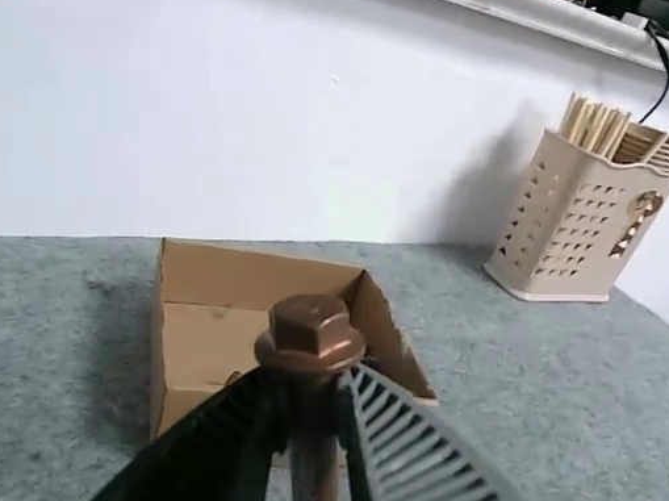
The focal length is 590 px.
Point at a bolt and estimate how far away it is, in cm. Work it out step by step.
Position in the image: (310, 335)
Endpoints: (310, 295), (310, 376)
Size in the image = 376 - 295 = 81 px
Real size ~ 1.6 cm
Distance from the camera = focal length * real size / size in the image = 590 * 1.6 / 81 = 11.7 cm
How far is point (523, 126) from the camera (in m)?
0.636
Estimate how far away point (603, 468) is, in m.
0.404
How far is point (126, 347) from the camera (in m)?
0.375
